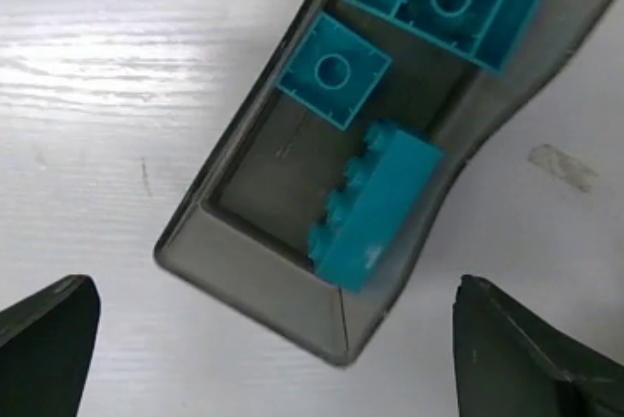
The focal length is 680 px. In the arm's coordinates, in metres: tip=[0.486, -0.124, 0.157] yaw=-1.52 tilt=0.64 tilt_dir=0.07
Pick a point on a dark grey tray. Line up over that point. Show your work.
Dark grey tray: at (256, 232)
Going straight down, the gripper lands at: (273, 180)
Gap right in the image: about -0.007 m
Gap up in the image: about -0.023 m
Image right, in the arm's axes = (cos(yaw), sin(yaw)) = (cos(-1.52), sin(-1.52)) = (0.051, -0.999)
Image up, in the arm's axes = (-sin(yaw), cos(yaw)) = (0.999, 0.051)
Move = gap right * image right + gap up * image up = -0.007 * (0.051, -0.999) + (-0.023) * (0.999, 0.051) = (-0.023, 0.006) m
New position = tip + move = (0.486, -0.124) + (-0.023, 0.006) = (0.463, -0.118) m
Distance to move = sqrt((-0.023)^2 + 0.006^2) = 0.024 m
Already lined up (within 0.02 m)? 0.024 >= 0.02, so no
